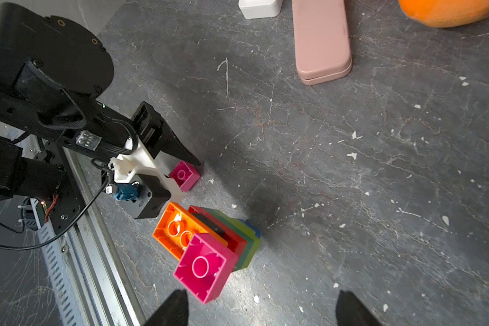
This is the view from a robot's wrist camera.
[request] What width must the gripper clear to close on the pink brick at (207, 263), in cm? Format: JSON
[reply] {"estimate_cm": 3.5}
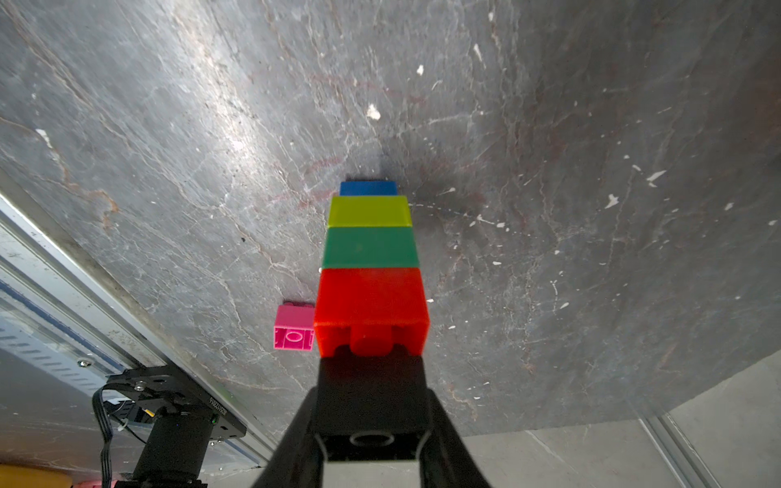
[request] What width must the gripper clear to close on the red block at (370, 309), in cm? Format: JSON
[reply] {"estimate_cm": 3.2}
